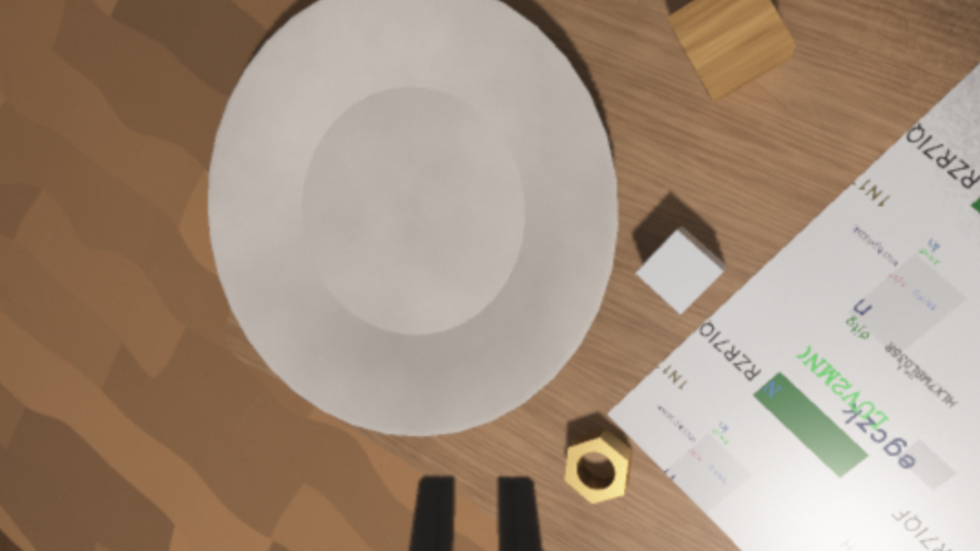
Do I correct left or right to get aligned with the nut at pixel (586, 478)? Horizontally, the nut at pixel (586, 478) is offset from the gripper to the right.
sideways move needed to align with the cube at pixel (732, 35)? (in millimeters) The sideways correction needed to align the end effector with the cube at pixel (732, 35) is 89 mm right.
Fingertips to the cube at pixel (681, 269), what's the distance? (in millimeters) The cube at pixel (681, 269) sits 196 mm from the gripper's fingertips.
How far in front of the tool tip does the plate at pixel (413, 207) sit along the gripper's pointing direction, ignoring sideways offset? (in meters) The fingertips would draw level with the plate at pixel (413, 207) after a forward move of 0.227 m.
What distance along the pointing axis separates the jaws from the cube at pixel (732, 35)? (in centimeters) Only counting the approach direction, the cube at pixel (732, 35) is forward of the fingertip plane by 19.1 cm.
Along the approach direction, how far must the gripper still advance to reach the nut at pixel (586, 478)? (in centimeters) The remaining forward travel before the fingers are even with the nut at pixel (586, 478) is 14.3 cm.
